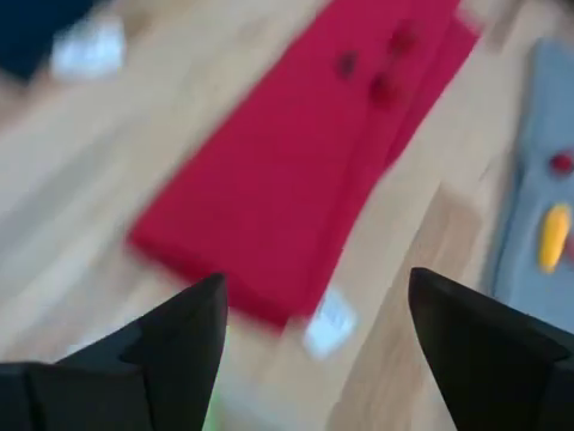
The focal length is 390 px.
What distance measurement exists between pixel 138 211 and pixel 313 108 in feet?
0.52

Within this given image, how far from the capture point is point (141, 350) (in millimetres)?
62

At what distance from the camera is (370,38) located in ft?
1.22

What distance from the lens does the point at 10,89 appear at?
0.806 ft

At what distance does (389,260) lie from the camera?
0.28m

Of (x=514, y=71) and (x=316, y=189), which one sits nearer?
(x=316, y=189)

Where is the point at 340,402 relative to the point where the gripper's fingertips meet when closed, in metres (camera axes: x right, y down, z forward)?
(0.022, 0.089, 0.115)

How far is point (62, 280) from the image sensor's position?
0.682 feet

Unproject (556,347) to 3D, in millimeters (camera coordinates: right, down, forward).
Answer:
(44, 21, 62)

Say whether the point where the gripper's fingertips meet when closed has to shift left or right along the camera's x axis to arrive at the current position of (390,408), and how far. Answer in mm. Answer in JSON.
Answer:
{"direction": "right", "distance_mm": 54}

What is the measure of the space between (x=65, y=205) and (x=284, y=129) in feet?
0.51

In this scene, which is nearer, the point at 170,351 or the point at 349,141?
the point at 170,351

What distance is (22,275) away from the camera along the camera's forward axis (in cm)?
20.3

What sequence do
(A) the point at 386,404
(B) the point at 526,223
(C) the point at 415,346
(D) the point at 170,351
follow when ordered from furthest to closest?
(B) the point at 526,223 → (C) the point at 415,346 → (A) the point at 386,404 → (D) the point at 170,351

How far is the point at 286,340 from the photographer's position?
230mm

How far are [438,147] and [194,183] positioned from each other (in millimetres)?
221

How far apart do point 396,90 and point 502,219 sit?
0.474ft

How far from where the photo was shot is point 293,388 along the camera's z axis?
0.22m

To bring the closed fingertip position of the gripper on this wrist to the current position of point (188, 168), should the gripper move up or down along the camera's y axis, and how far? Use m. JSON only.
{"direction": "up", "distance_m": 0.050}

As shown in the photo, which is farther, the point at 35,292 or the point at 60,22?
the point at 60,22

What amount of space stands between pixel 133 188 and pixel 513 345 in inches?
8.93

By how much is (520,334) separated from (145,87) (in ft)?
0.91

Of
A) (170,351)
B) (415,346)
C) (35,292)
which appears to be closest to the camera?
(170,351)

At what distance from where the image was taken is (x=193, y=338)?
77mm

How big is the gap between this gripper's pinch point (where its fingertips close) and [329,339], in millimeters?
142

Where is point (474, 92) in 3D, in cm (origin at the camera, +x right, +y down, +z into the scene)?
(19.0, -12.5, 39.6)

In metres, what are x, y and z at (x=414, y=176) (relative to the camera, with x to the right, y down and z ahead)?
(0.105, -0.032, 0.321)
